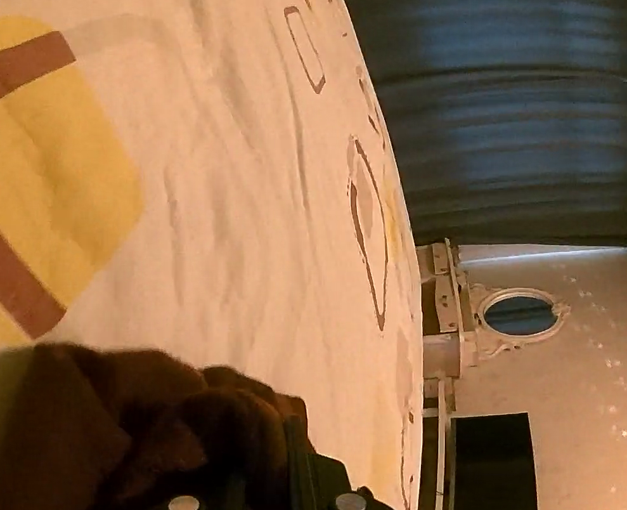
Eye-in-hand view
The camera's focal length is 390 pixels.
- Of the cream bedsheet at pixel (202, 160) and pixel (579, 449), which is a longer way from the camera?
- pixel (579, 449)
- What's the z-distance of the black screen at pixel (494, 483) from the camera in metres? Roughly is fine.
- 1.7 metres
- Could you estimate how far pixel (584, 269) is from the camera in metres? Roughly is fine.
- 2.9 metres
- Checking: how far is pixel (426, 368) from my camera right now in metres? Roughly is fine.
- 2.4 metres
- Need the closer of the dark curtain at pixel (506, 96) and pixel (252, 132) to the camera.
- pixel (252, 132)
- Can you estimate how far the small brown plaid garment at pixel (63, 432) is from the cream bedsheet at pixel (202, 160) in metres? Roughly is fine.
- 0.1 metres
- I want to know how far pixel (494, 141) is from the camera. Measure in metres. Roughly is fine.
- 2.7 metres
